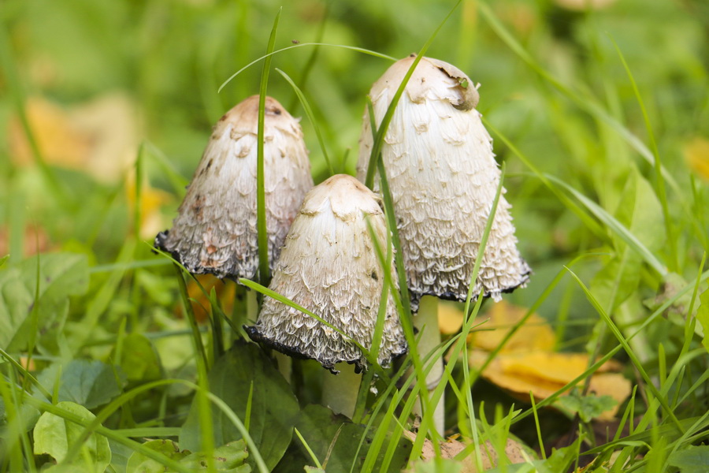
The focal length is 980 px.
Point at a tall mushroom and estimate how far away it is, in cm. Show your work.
Location: (442, 190)
Edges: (413, 57), (442, 426)
Span in pixels = √((442 - 413)² + (426 - 57)²) = 370 px
Actual span ≈ 13.1 cm
Distance from the camera = focal length × actual span / span in pixels = 980 × 13.1 / 370 = 34.7 cm
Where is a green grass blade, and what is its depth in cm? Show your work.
Location: (261, 165)
Edges: (261, 281), (282, 7)
Span in pixels = √((282 - 261)² + (281 - 7)²) = 275 px
Actual span ≈ 9.6 cm
Distance from the camera = focal length × actual span / span in pixels = 980 × 9.6 / 275 = 34.2 cm
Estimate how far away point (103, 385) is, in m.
0.364
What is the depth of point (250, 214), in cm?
35.4
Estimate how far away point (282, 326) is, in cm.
33.5
